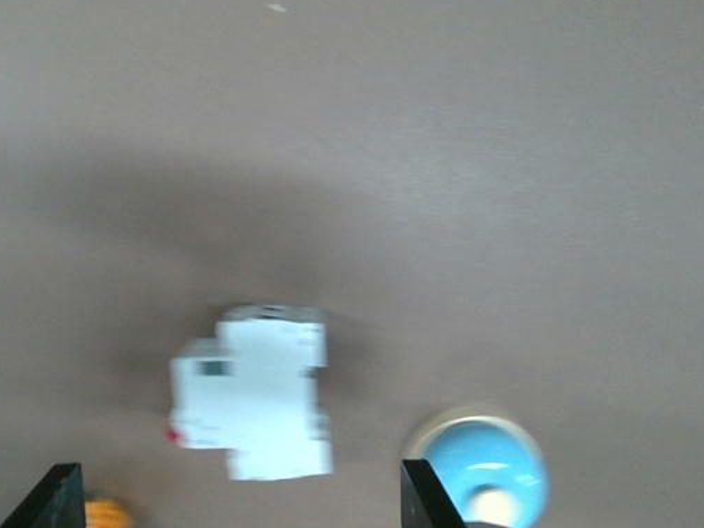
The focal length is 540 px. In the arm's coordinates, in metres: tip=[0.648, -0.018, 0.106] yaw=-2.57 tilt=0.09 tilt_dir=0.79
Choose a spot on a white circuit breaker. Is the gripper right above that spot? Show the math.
White circuit breaker: pixel (255, 394)
Going straight down, the gripper lands at: (267, 381)
Error right in the picture: about -0.005 m
Error up in the picture: about -0.006 m
Picture right, in the arm's axes = (cos(yaw), sin(yaw)) = (cos(-2.57), sin(-2.57)) = (-0.841, -0.541)
Picture up, in the arm's axes = (-sin(yaw), cos(yaw)) = (0.541, -0.841)
Move = error right * picture right + error up * picture up = -0.005 * (-0.841, -0.541) + (-0.006) * (0.541, -0.841) = (0.001, 0.008) m
New position = tip + move = (0.648, -0.018) + (0.001, 0.008) = (0.649, -0.010) m
Distance to move = sqrt(0.001^2 + 0.008^2) = 0.008 m
Lined up (within 0.02 m)? 0.008 < 0.02, so yes
